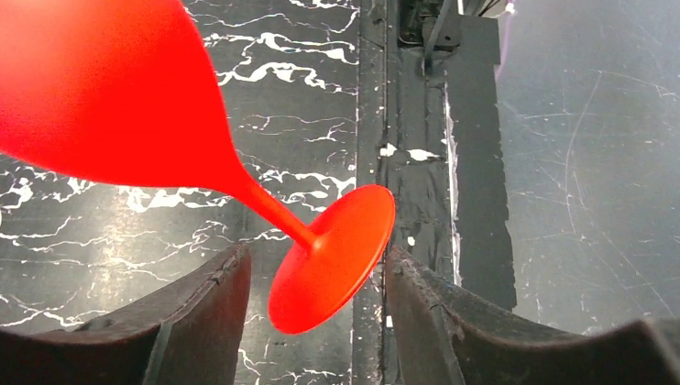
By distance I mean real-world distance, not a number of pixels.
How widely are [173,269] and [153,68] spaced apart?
27.5cm

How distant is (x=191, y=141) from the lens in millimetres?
128

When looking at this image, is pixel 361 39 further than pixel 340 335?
Yes

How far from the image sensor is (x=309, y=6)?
457mm

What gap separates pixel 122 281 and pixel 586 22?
0.575 metres

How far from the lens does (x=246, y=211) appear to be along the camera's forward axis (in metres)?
0.371

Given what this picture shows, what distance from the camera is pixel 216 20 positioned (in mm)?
442

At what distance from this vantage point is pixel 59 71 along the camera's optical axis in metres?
0.098

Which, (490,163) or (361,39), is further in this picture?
(361,39)

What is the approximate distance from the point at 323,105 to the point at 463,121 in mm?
146

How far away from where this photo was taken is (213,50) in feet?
1.404

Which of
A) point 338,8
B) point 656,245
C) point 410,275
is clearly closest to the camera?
point 410,275

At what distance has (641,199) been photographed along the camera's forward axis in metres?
0.407

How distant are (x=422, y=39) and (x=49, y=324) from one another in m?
0.458

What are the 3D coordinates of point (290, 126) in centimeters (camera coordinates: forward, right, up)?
(40.4, -5.1, 6.6)

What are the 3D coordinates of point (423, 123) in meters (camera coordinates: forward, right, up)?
(0.420, 0.087, 0.072)

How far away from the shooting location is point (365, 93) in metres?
0.427

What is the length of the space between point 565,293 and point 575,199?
96mm

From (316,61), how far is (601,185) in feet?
1.052

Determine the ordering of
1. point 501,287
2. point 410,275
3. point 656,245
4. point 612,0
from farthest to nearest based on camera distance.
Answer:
point 612,0 → point 656,245 → point 501,287 → point 410,275

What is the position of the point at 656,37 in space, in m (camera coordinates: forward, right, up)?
(0.480, 0.370, 0.182)

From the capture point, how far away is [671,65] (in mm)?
468

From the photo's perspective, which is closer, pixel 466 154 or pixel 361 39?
pixel 466 154
